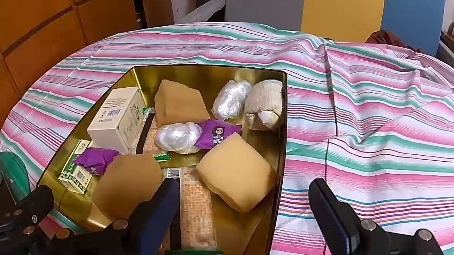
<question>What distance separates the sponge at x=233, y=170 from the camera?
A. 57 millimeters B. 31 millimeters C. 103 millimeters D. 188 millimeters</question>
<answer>D.</answer>
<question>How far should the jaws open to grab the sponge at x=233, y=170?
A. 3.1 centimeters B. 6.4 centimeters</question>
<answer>B.</answer>
